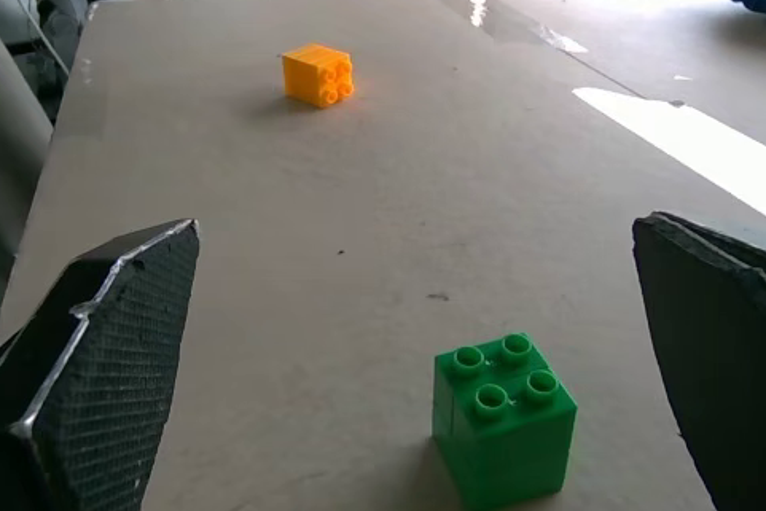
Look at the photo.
Question: Let's figure out how wide the yellow cube at pixel 316,70 is.
A. 10 cm
B. 5 cm
Answer: B

Question: For my depth test, please say which of the yellow cube at pixel 316,70 and the green cube at pixel 504,417 is the farther object.
A. the green cube
B. the yellow cube
Answer: B

